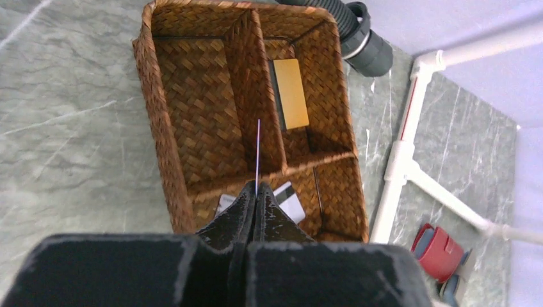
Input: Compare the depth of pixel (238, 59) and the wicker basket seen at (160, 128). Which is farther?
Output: pixel (238, 59)
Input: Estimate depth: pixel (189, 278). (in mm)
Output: 35
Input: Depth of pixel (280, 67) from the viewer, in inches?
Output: 13.3
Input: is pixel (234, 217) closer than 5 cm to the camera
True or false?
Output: false
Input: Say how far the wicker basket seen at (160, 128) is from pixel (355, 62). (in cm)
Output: 27.8
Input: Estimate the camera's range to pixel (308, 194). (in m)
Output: 0.363
